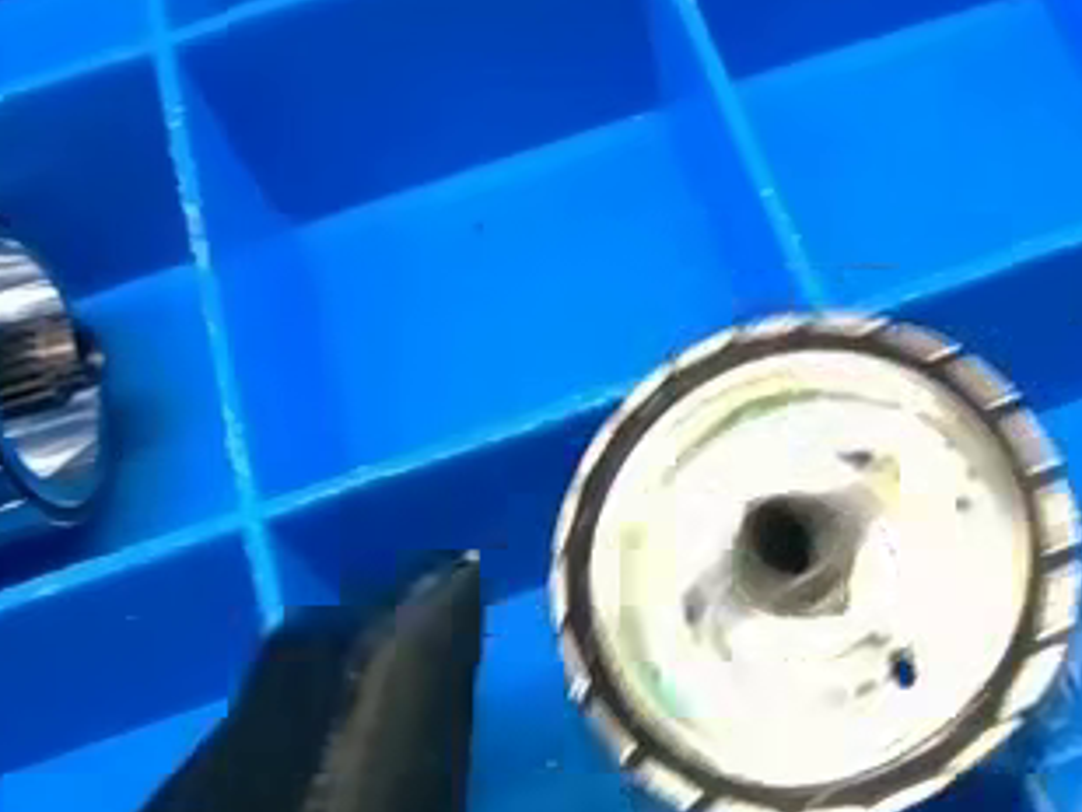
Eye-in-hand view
Operator: Would you mind estimating how wide the metal roller at pixel (821, 530) is?
a. 0.091 metres
b. 0.061 metres
c. 0.040 metres
Robot: c.
Operator: How far is the metal roller at pixel (821, 530) from where the picture was taken?
a. 0.178 metres
b. 0.106 metres
c. 0.063 metres
d. 0.300 metres
Robot: b.
